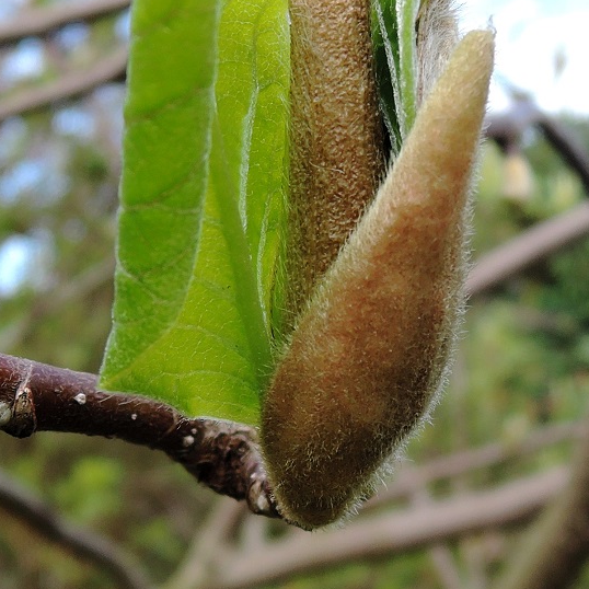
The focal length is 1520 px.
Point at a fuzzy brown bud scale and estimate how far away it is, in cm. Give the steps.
Pixel: (379, 311)
Edge pixels: (300, 521), (488, 35)
Size in pixels = sqrt((488 - 300)**2 + (521 - 35)**2) = 521 px
Actual size ~ 3.3 cm
Distance from the camera = focal length * actual size / size in pixels = 1520 * 3.3 / 521 = 9.6 cm
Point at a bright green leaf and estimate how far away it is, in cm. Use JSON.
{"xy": [222, 150], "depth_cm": 9.7}
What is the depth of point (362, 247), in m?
0.093
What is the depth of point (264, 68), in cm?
9.8
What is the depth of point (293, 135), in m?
0.100
